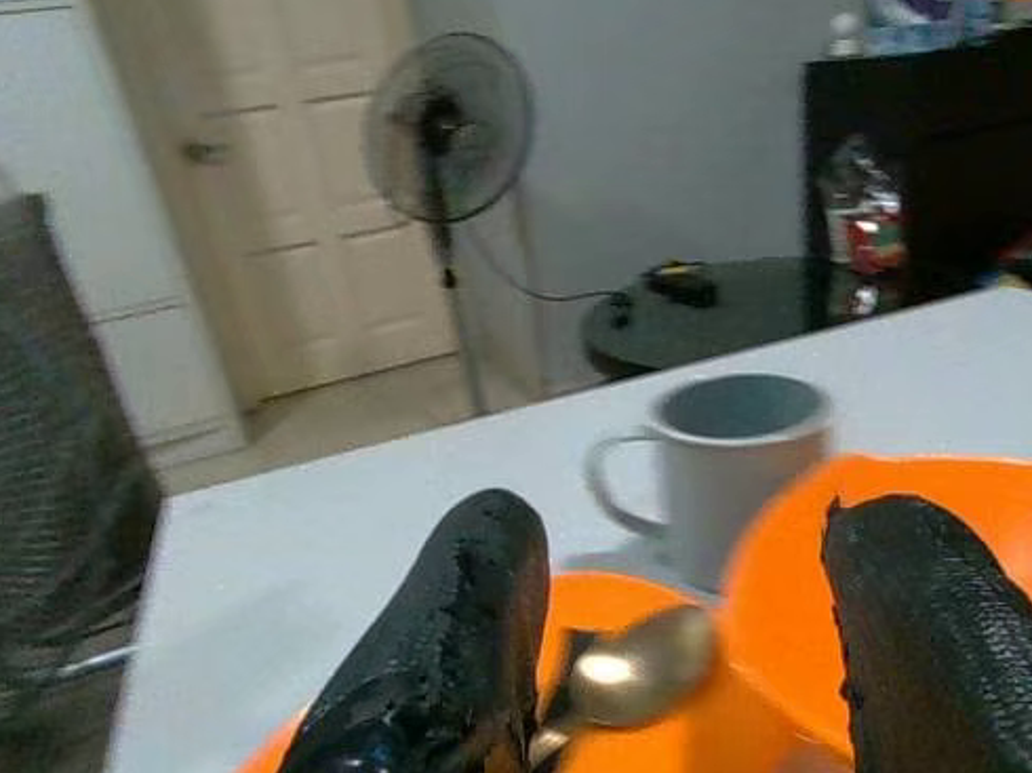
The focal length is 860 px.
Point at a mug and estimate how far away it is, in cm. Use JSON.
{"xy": [729, 477], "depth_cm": 35.6}
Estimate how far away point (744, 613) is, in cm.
28.3
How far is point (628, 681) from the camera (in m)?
0.311
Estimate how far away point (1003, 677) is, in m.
0.063
